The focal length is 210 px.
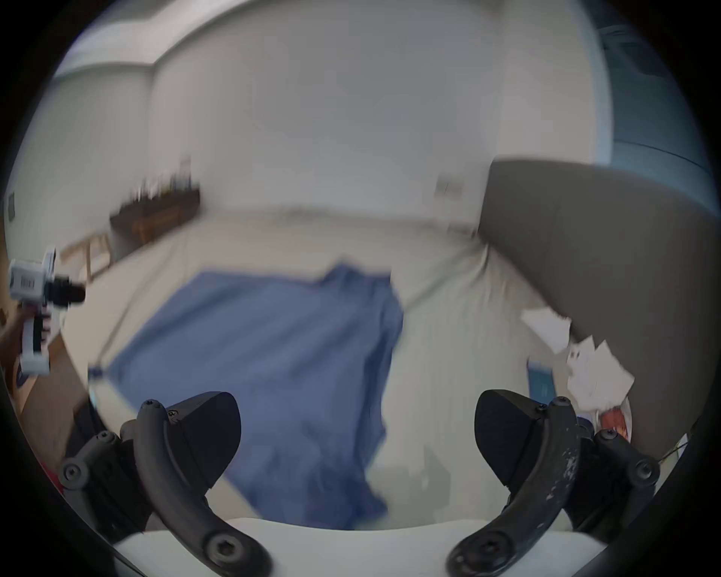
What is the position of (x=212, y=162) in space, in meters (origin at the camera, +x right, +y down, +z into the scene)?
(-1.201, -1.028, 1.257)

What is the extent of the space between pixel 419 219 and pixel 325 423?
1.321 m

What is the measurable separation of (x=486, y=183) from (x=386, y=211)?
0.703 metres

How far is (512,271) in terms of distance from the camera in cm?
76.9

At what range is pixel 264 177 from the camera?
1.309m

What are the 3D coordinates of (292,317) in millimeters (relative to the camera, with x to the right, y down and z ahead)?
(-156, 66, 468)

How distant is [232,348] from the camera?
37.2 cm

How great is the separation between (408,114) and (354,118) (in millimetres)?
330

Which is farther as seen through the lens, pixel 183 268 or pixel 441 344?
pixel 183 268

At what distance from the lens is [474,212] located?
1.235 metres

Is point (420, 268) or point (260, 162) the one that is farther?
point (260, 162)

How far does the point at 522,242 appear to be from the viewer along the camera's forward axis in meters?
0.721

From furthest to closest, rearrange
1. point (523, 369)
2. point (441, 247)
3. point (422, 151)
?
point (422, 151)
point (441, 247)
point (523, 369)

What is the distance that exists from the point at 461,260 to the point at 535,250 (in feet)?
1.029

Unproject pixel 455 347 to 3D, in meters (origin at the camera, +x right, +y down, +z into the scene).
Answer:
(0.203, 0.124, 0.416)

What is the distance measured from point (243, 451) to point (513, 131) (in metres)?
1.612

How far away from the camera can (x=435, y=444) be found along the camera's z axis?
0.246 metres

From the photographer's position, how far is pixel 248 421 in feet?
0.840

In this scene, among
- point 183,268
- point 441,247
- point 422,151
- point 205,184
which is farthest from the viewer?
point 205,184

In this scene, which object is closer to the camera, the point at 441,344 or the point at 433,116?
the point at 441,344

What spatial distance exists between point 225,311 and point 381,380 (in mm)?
404

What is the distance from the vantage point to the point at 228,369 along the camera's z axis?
1.077 feet

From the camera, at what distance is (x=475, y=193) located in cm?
116.9
